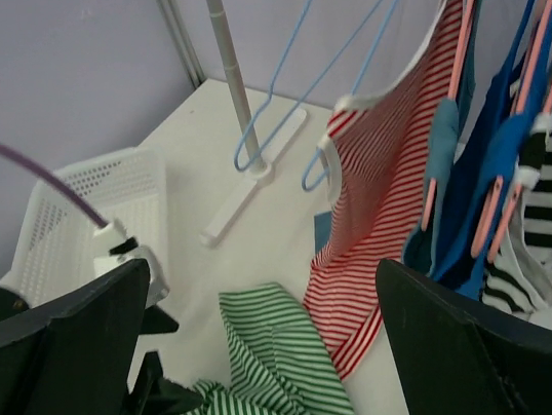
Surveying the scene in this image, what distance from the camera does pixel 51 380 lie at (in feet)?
0.262

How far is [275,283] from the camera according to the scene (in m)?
0.641

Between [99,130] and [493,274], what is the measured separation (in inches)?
32.19

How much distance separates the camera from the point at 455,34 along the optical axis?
1.341ft

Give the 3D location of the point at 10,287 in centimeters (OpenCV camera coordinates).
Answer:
(-41.8, 12.5, 61.4)

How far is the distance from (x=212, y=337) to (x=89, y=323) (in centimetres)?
54.5

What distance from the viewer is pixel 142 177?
79.3 cm

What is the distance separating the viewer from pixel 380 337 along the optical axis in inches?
22.36

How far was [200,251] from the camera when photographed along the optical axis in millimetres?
716

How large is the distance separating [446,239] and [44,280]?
25.11 inches

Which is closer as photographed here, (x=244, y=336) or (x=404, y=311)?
(x=404, y=311)

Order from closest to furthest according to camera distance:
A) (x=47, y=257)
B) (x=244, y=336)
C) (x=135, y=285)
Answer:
(x=135, y=285)
(x=244, y=336)
(x=47, y=257)

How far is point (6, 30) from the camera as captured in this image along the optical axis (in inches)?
26.38

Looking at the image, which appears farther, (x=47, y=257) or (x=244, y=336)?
(x=47, y=257)

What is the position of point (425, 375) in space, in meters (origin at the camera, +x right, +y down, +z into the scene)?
(0.039, 0.044, 0.105)

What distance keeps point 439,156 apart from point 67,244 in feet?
2.293

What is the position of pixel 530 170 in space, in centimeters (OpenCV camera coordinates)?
(18.0, -2.6, 28.6)

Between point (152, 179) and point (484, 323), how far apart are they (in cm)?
77.6

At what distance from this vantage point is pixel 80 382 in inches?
3.64

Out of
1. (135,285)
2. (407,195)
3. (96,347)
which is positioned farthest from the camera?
(407,195)

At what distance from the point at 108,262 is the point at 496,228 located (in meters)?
0.286

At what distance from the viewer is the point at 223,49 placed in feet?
1.879

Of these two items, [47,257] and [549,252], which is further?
[47,257]
